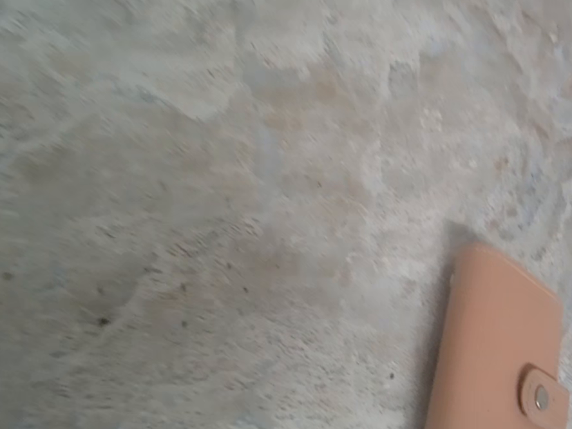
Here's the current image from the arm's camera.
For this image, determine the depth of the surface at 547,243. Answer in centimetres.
22.8 cm.

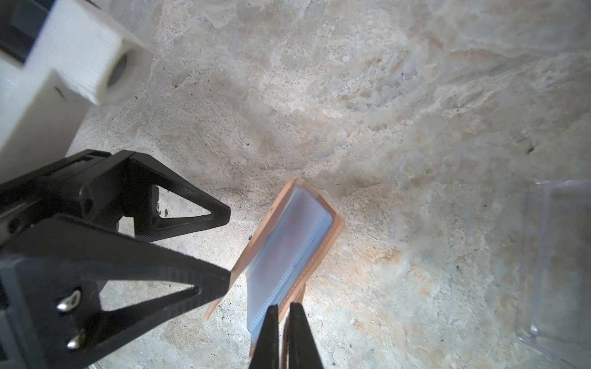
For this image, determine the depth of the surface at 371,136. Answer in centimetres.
17.5 cm.

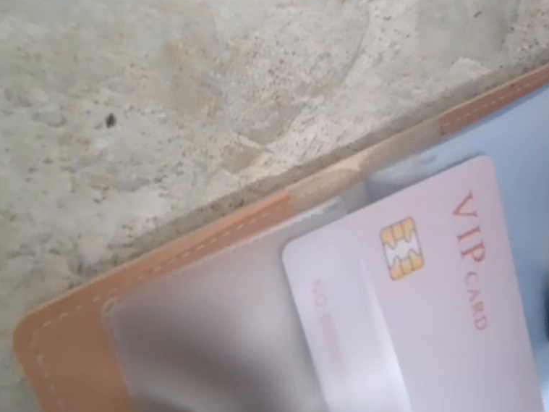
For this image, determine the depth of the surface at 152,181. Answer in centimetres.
9.4 cm.

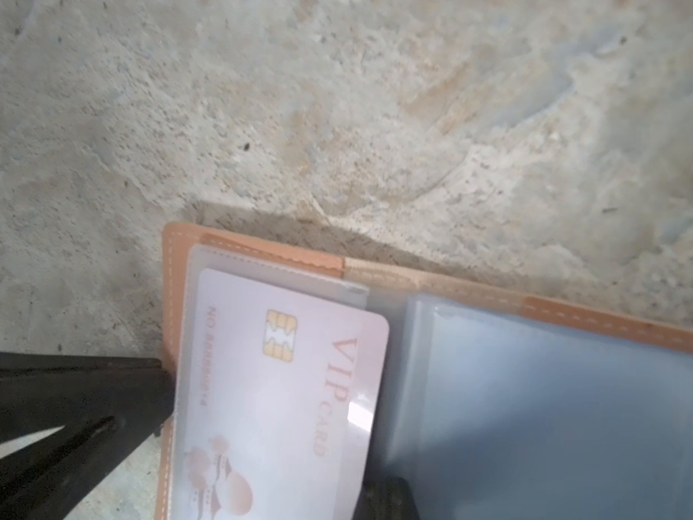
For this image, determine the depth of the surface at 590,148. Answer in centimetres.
7.7 cm.

